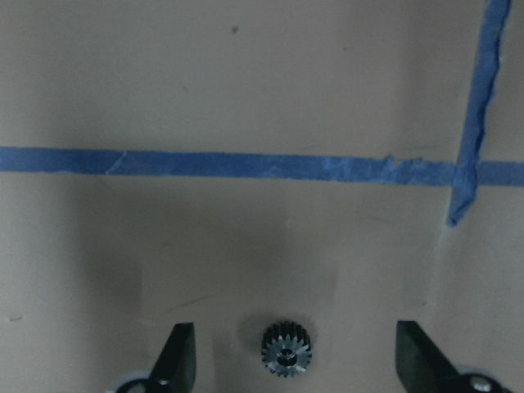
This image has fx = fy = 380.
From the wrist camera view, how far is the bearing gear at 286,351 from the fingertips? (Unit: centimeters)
1.3cm.
